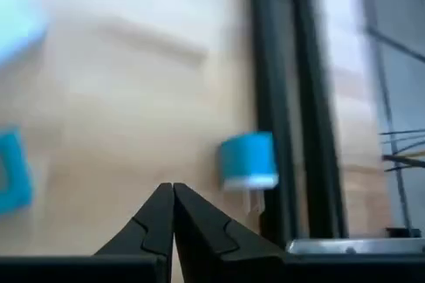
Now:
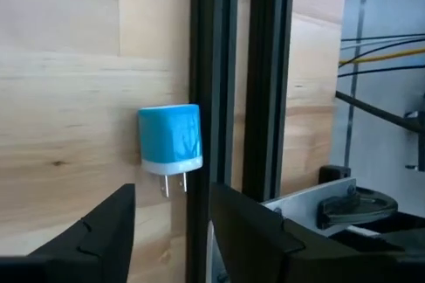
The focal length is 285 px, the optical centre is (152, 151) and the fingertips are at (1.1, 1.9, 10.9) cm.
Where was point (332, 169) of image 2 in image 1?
[400, 230]
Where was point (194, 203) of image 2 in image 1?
[269, 228]
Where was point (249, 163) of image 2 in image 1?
[313, 207]
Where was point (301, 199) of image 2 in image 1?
[374, 245]
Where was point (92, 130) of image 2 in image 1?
[187, 156]
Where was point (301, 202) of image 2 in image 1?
[374, 249]
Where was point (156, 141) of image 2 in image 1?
[236, 159]
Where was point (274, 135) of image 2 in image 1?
[333, 185]
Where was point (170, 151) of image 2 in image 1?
[248, 165]
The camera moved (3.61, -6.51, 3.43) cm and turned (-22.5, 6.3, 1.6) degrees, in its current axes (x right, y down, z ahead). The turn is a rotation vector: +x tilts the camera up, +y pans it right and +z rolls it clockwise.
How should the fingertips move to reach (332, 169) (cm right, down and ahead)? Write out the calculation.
Same point in image 1: (400, 230)
Lens distortion: small
Without the rotation = (400, 230) rotated by (22.5, -6.3, -1.6) degrees = (345, 108)
Disparity in y = 108 - 169 = -61 px
Pixels from centre = 108 - 151 = -43 px
Depth = (focal length * move down - pixels from centre * move ahead) / disparity = (285 * (-6.51) - (-43) * 3.43) / (-61) = (-1855.35 - (-147.49)) / (-61) = -1707.86 / (-61) = 28.0 cm
Right of the camera: about 17.9 cm
Down from the camera: about 1.8 cm
Offset = (right, down, depth) - fingertips = (17.9, 1.8, 28.0) - (1.1, 1.9, 10.9) = (16.8, -0.1, 17.1) cm
If I closed now, would that point be between the fingertips? no
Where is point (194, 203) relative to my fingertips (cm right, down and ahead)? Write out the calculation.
Same point in image 1: (269, 228)
Lens distortion: small
Without the rotation = (269, 228) rotated by (22.5, -6.3, -1.6) degrees = (232, 111)
Disparity in y = 111 - 203 = -92 px
Pixels from centre = 111 - 151 = -40 px
Depth = (focal length * move down - pixels from centre * move ahead) / disparity = (285 * (-6.51) - (-40) * 3.43) / (-92) = (-1855.35 - (-137.2)) / (-92) = -1718.15 / (-92) = 18.7 cm
Right of the camera = (x - centre x) * depth / focal length = (194 - 152) * 18.7 / 285 = 2.8 cm
Down from the camera = (y - centre y) * depth / focal length = (203 - 151) * 18.7 / 285 = 3.4 cm
Offset = (right, down, depth) - fingertips = (2.8, 3.4, 18.7) - (1.1, 1.9, 10.9) = (1.7, 1.5, 7.8) cm
If I closed now, would that point be between the fingertips? no
